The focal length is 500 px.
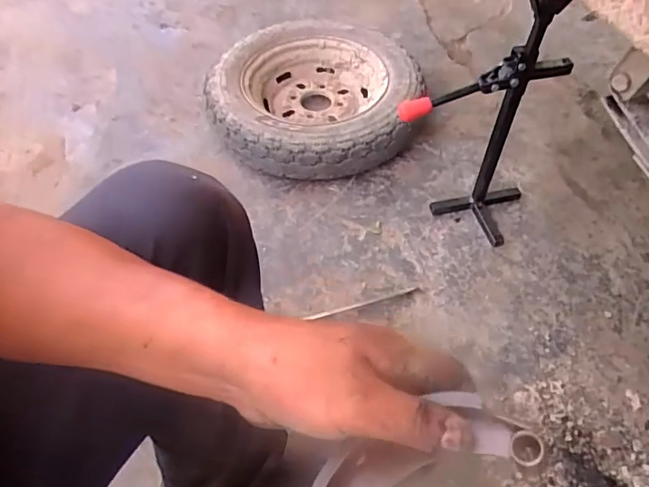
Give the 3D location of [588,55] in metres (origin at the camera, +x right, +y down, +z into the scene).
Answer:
(0.707, -0.502, 1.287)

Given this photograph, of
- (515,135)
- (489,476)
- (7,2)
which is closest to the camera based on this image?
(489,476)

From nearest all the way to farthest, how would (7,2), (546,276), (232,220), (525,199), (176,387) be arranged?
(176,387), (232,220), (546,276), (525,199), (7,2)

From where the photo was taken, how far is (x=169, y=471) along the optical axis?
1.833ft

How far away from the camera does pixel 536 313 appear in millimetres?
849

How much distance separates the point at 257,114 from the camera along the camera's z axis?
1.034 m

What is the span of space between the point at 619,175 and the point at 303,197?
26.42 inches

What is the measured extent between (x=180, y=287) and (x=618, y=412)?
2.405ft

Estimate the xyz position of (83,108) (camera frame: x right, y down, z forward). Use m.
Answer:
(-0.571, -0.322, 1.223)

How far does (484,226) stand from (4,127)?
43.18 inches

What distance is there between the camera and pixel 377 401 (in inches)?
9.96

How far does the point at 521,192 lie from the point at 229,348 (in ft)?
2.856

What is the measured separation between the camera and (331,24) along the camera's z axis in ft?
4.056

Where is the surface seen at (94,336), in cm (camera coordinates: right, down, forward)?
(-13.3, 5.4, 30.2)

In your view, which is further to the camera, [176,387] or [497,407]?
[497,407]

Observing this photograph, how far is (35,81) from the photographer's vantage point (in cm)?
129.4

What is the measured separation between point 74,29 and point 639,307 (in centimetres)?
158.9

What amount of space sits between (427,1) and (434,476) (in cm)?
130.5

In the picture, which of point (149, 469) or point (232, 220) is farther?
point (149, 469)

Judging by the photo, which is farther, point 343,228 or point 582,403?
point 343,228

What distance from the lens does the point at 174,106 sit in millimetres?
1224

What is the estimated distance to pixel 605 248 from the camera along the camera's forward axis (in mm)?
928

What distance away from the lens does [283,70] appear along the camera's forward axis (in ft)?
3.906
